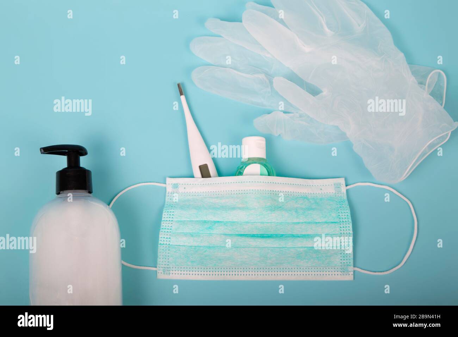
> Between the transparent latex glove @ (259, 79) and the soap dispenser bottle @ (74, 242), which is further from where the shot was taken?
transparent latex glove
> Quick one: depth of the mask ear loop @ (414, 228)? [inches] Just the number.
21.3
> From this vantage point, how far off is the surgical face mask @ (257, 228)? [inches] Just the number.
20.6
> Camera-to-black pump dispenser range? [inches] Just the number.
19.2
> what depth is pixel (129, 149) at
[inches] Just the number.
21.7
